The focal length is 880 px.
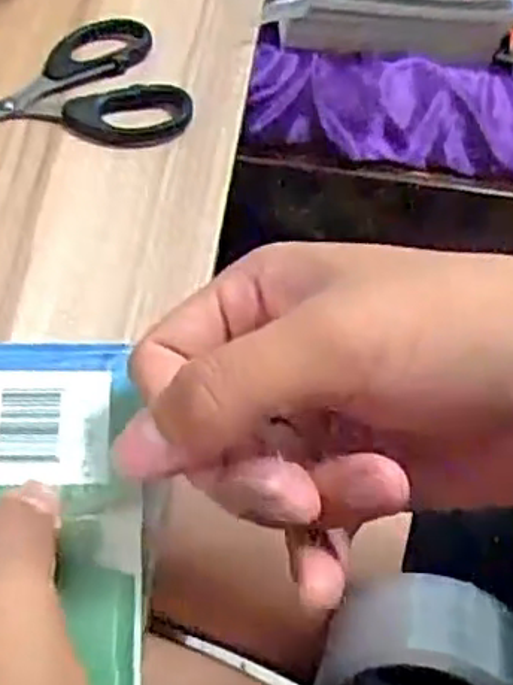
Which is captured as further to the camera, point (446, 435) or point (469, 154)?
point (469, 154)

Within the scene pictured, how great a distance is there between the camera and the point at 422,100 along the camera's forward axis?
864mm

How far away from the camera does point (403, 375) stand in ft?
0.679

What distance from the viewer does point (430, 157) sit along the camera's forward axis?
2.871 feet

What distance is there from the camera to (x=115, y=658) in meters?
0.221

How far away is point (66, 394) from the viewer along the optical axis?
0.270 meters

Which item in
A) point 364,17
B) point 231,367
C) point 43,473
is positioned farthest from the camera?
point 364,17

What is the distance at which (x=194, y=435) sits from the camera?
204mm

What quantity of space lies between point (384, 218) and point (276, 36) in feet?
0.686

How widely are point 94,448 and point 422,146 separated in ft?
2.239

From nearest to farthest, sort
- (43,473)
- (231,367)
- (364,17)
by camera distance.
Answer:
(231,367), (43,473), (364,17)

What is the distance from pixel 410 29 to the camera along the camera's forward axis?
0.861 metres

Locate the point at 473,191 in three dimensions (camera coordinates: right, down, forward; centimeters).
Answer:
(21.7, -15.1, 89.1)

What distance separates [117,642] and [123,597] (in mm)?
11

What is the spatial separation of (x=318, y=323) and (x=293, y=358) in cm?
1.1

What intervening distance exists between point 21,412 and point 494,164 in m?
0.714

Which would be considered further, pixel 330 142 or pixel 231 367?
pixel 330 142

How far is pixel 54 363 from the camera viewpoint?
0.911 ft

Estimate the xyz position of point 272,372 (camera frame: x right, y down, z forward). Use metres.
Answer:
(0.004, 0.007, 0.204)

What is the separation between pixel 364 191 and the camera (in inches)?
34.77

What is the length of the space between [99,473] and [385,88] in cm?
69.0

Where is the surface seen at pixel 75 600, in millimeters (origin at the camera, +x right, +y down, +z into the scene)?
(-48, 68, 232)

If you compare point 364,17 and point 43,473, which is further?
point 364,17
